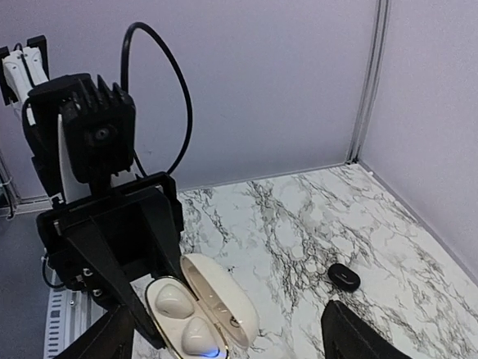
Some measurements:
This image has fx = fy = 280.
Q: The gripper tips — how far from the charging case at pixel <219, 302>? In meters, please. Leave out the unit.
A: 0.025
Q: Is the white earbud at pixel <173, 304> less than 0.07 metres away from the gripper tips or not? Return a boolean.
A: true
